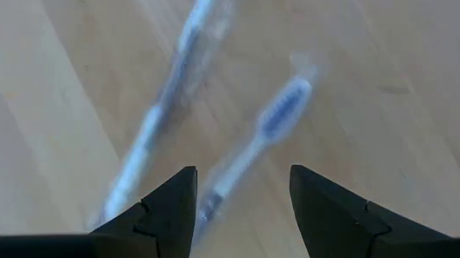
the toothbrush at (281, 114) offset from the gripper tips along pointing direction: 29 millimeters
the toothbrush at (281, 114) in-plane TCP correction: right by 21 millimeters and up by 16 millimeters
